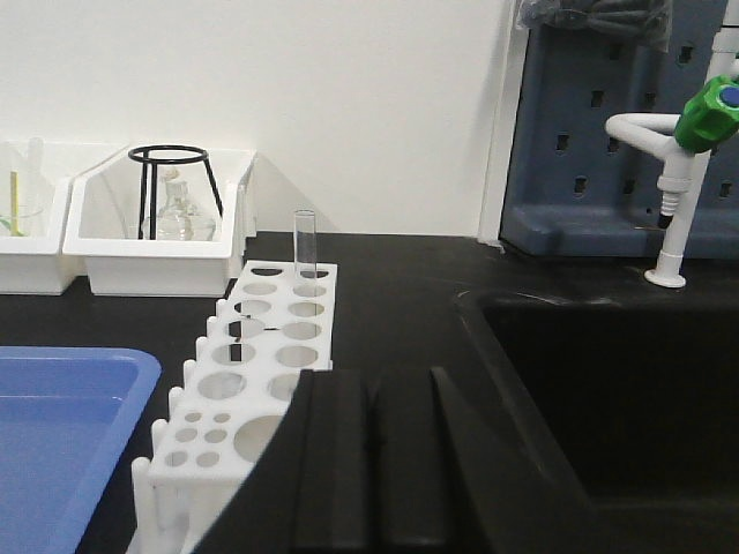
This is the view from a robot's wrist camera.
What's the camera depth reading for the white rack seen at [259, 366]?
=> 30 centimetres
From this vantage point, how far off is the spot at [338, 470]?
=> 8 centimetres
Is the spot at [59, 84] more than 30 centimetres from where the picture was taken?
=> Yes
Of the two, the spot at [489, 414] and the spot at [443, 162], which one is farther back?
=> The spot at [443, 162]
